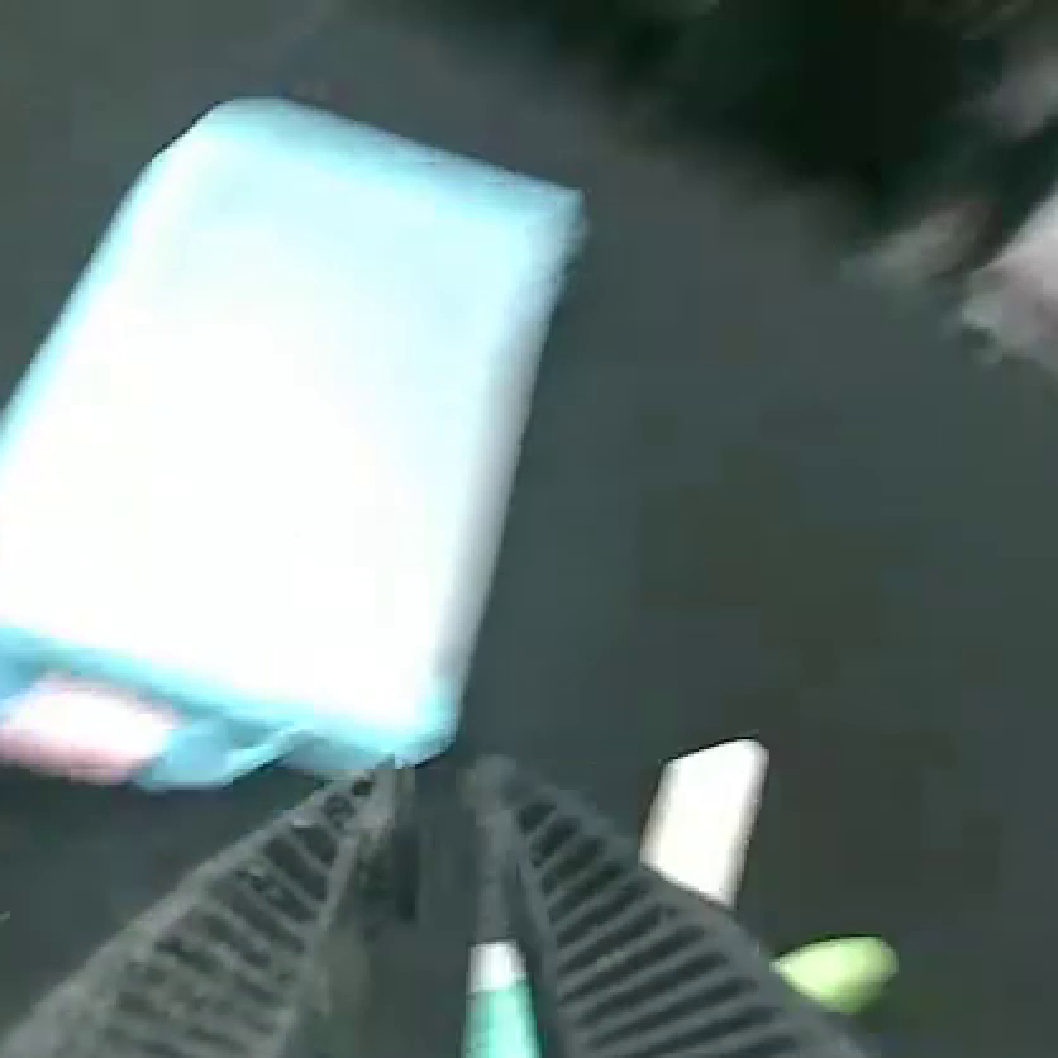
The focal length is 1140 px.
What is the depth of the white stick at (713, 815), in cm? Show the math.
Physical size ≈ 2.8 cm
Opposite edges: (654, 800), (752, 826)
Size in pixels = sqrt((752 - 654)^2 + (826 - 800)^2) = 101 px
Distance = focal length * physical size / size in pixels = 1140 * 2.8 / 101 = 31.6 cm
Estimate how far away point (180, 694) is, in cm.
28.1
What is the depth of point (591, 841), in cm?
11.1
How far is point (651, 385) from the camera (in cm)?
36.5
